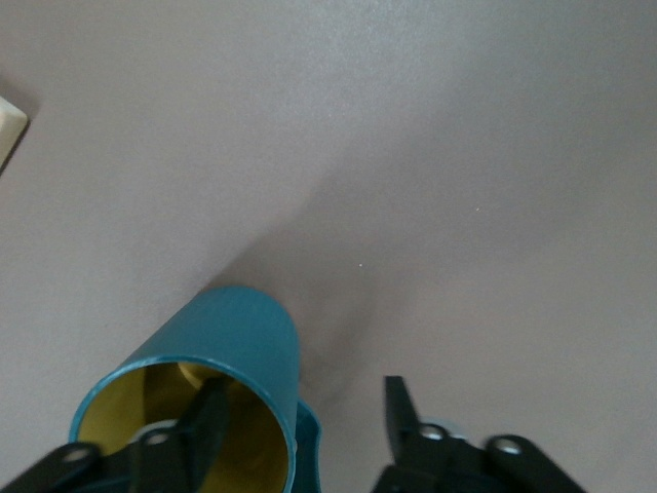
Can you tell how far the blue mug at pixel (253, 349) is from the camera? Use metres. ~0.14 metres
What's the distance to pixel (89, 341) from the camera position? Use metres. ~0.22 metres
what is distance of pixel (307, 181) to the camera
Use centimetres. ~21 centimetres
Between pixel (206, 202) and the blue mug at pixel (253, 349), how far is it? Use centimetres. ~10 centimetres
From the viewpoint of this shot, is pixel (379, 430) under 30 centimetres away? Yep
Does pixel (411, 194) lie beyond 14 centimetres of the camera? Yep
